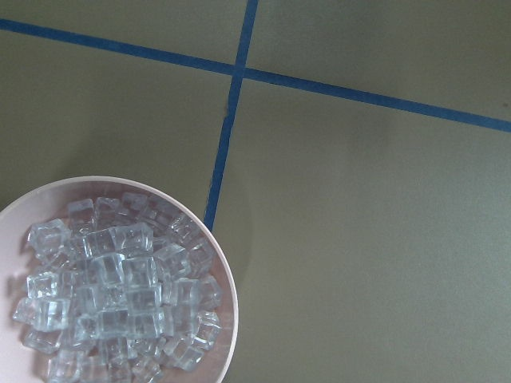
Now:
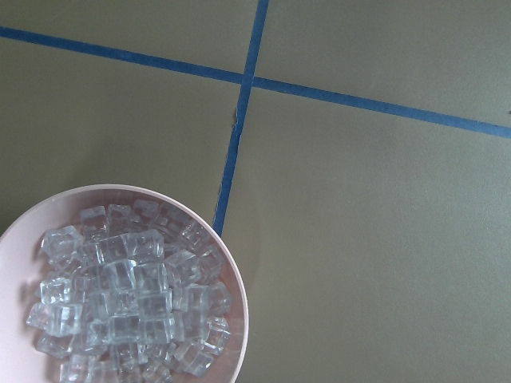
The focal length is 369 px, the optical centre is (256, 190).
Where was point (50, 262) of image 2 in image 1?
[37, 256]
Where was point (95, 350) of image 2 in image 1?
[83, 345]
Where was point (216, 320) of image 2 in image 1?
[207, 314]
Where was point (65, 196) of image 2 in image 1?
[51, 188]
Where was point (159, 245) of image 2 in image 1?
[148, 238]
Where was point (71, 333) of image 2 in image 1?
[59, 328]
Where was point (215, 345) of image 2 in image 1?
[205, 339]
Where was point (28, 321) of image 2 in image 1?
[14, 316]
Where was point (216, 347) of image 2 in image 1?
[207, 341]
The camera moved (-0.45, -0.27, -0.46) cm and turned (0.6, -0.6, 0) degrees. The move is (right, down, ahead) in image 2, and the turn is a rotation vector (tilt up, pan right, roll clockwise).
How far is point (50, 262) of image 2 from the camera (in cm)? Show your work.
In image 1: (37, 256)
Lens distortion: small
Without the rotation = (37, 256) rotated by (-0.6, 0.6, 0) degrees = (42, 260)
Parallax in x = 42 - 50 = -8 px, too small to triangulate
Estimated depth: about 31.3 cm
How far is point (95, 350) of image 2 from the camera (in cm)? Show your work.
In image 1: (83, 345)
Lens distortion: small
Without the rotation = (83, 345) rotated by (-0.6, 0.6, 0) degrees = (87, 349)
Parallax in x = 87 - 95 = -8 px, too small to triangulate
Estimated depth: about 31.4 cm
